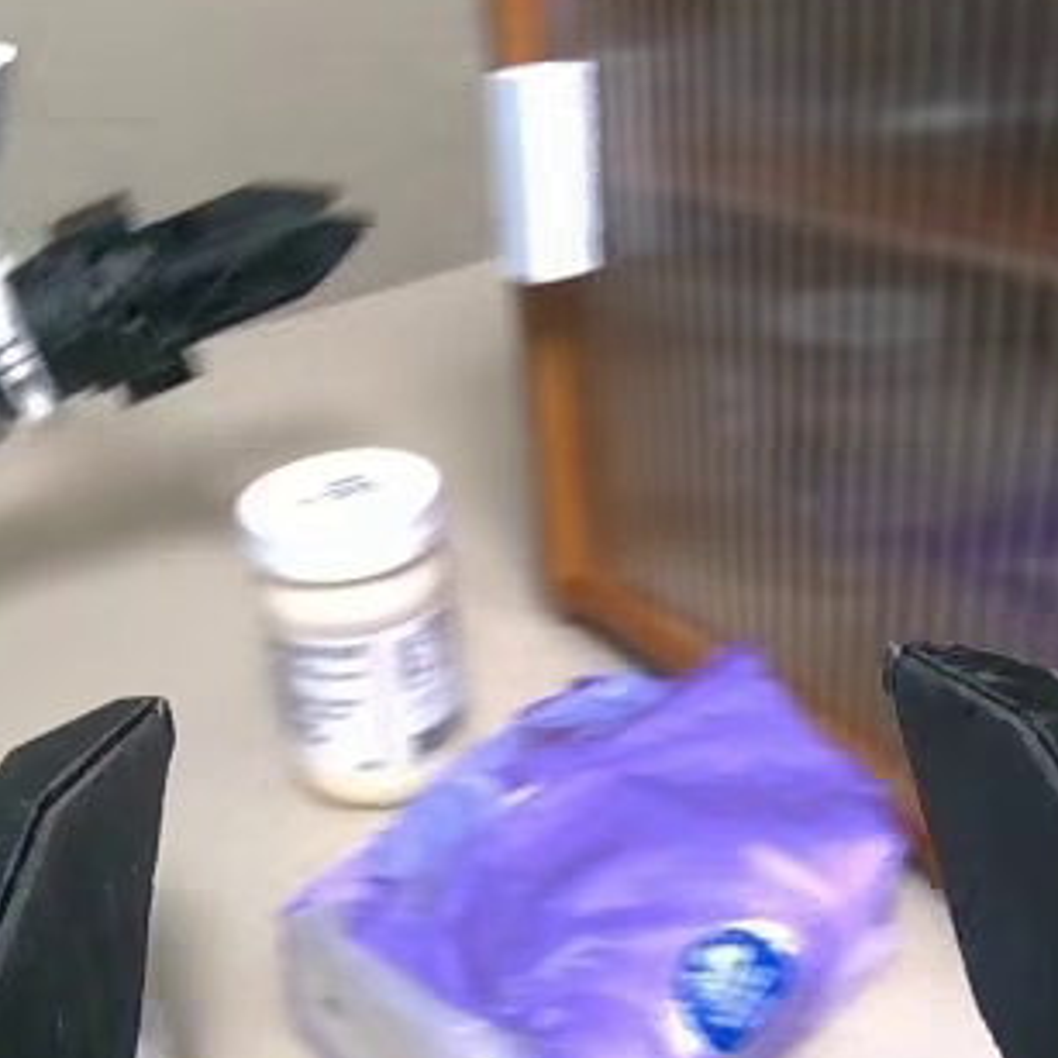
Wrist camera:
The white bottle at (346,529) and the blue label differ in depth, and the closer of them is the blue label.
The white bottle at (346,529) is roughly 0.055 m across.
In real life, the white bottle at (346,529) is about 0.103 m long.
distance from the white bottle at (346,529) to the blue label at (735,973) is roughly 0.158 m
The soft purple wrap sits 0.271 m from the camera.
